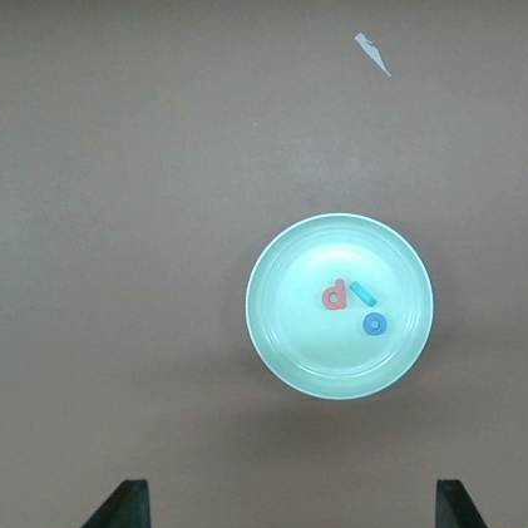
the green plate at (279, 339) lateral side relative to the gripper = left
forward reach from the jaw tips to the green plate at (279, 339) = 36 centimetres
